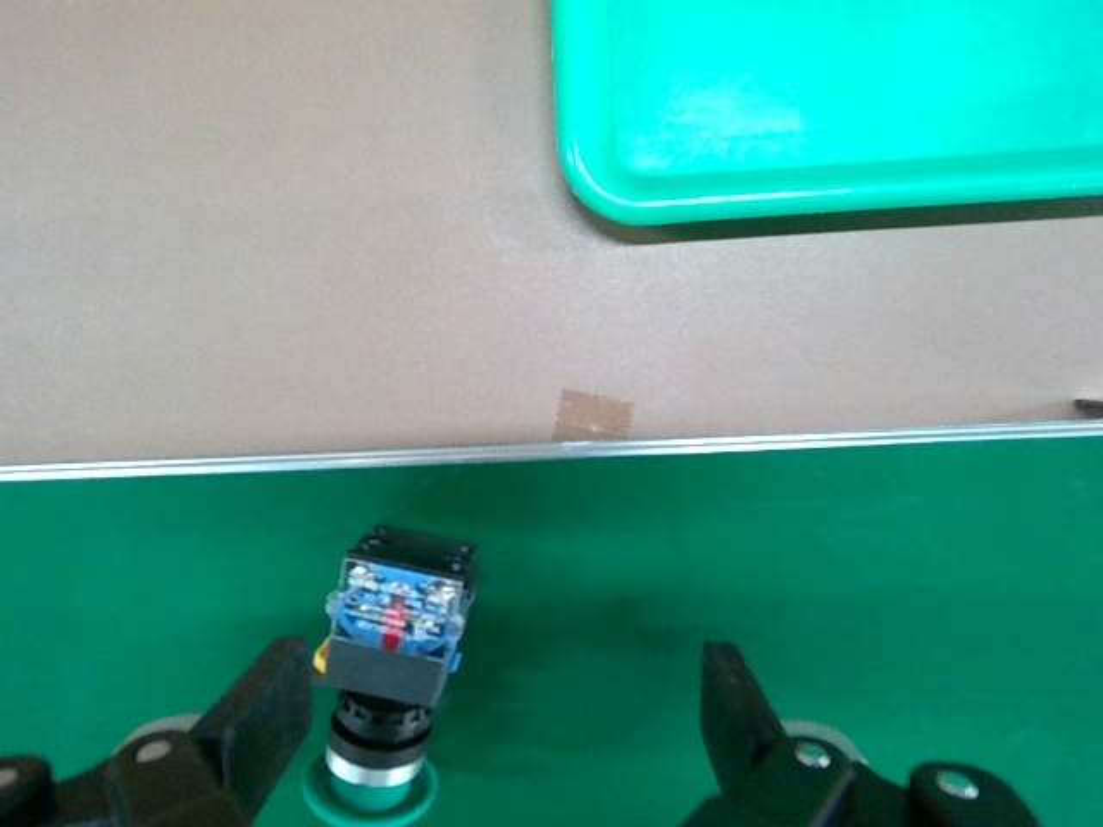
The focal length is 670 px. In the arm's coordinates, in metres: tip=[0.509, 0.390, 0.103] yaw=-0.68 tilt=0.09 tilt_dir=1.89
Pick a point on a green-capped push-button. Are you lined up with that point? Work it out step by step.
Green-capped push-button: pixel (393, 665)
Going straight down, the gripper lands at: (529, 602)
Gap right in the image ≈ -0.029 m
Gap up in the image ≈ 0.000 m
Image right, in the arm's axes = (cos(yaw), sin(yaw)) = (cos(-0.68), sin(-0.68)) = (0.778, -0.629)
Image up, in the arm's axes = (-sin(yaw), cos(yaw)) = (0.629, 0.778)
Move = gap right · image right + gap up · image up = -0.029 · (0.778, -0.629) + 0.000 · (0.629, 0.778) = (-0.023, 0.018) m
Target = tip + move = (0.509, 0.390) + (-0.023, 0.018) = (0.486, 0.408) m
Distance to move = √((-0.023)² + 0.018²) = 0.029 m
Lined up (within 0.02 m)? 0.029 ≥ 0.02, so no
